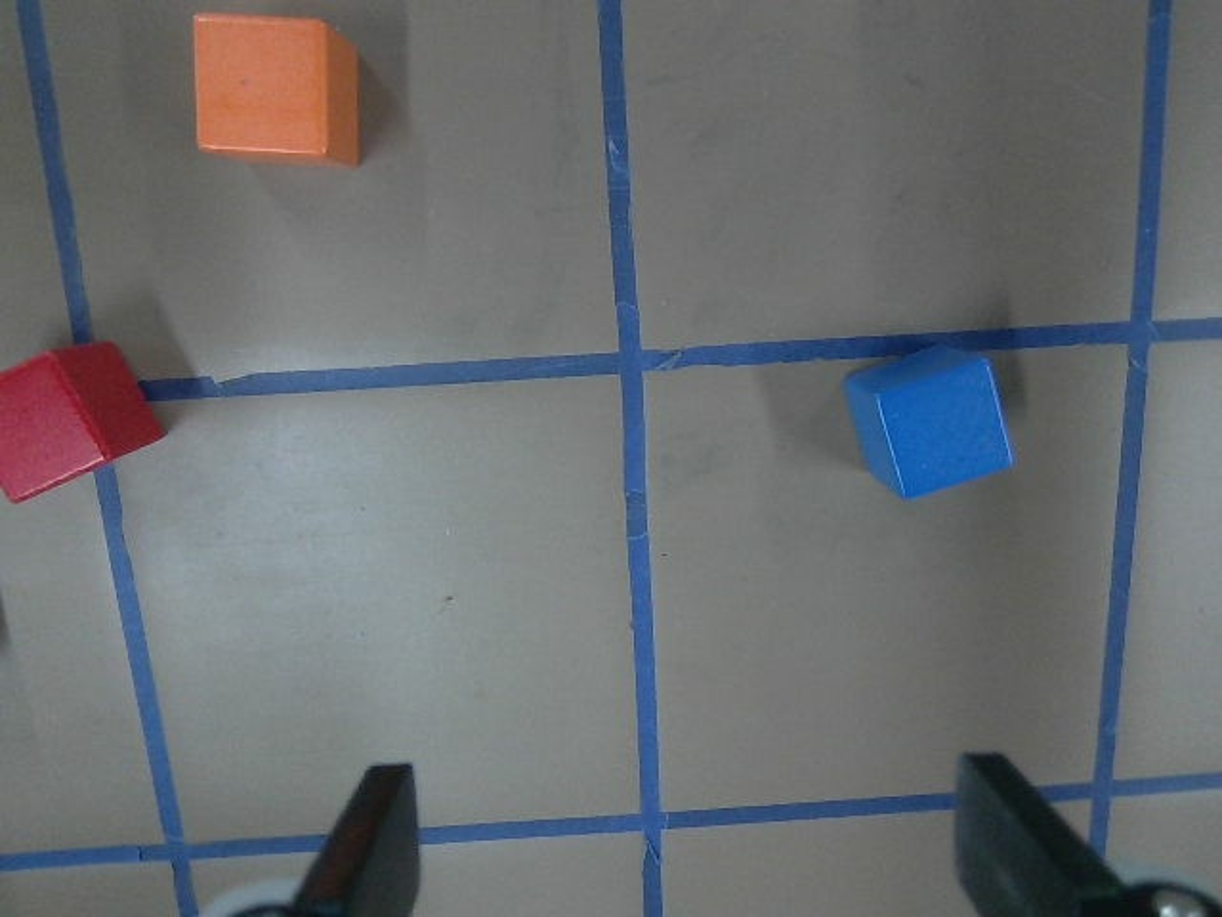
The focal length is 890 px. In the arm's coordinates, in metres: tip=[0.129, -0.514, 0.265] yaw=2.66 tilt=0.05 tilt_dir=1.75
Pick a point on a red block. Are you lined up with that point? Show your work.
Red block: at (73, 409)
Spot straight below the gripper: (625, 499)
Offset right in the image ≈ -0.222 m
Offset up in the image ≈ 0.054 m
Image right, in the arm's axes = (cos(yaw), sin(yaw)) = (cos(2.66), sin(2.66)) = (-0.886, 0.463)
Image up, in the arm's axes = (-sin(yaw), cos(yaw)) = (-0.463, -0.886)
Move = offset right × image right + offset up × image up = -0.222 × (-0.886, 0.463) + 0.054 × (-0.463, -0.886) = (0.172, -0.151) m
New position = tip + move = (0.129, -0.514) + (0.172, -0.151) = (0.301, -0.665) m
Length of the move = √(0.172² + (-0.151)²) = 0.229 m
Lined up (within 0.02 m)? 0.229 ≥ 0.02, so no
